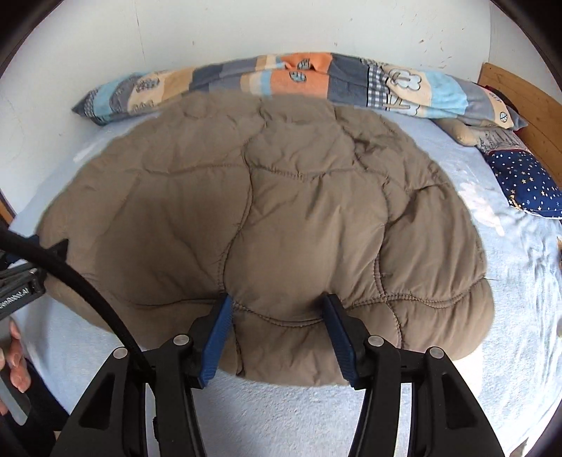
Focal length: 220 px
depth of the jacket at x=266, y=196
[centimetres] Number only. 12.9
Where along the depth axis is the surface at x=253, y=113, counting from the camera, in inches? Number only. 8.3
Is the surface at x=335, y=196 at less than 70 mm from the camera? No.
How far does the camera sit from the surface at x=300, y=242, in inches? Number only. 4.5
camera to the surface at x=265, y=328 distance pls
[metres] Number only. 0.107
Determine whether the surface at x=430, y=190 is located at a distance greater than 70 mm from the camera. Yes.
